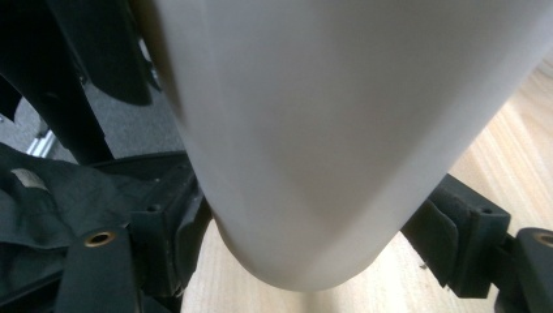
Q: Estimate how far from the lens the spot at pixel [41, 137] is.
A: 105.5 cm
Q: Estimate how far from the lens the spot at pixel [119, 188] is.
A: 31.1 cm
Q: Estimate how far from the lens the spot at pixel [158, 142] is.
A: 100.5 cm
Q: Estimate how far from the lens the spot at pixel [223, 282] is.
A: 15.6 cm
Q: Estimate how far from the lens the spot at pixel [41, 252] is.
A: 22.8 cm
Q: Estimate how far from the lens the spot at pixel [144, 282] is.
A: 6.7 cm
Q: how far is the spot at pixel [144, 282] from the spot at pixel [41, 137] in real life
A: 130.7 cm
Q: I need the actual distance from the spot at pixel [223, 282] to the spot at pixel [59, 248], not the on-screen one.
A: 17.0 cm
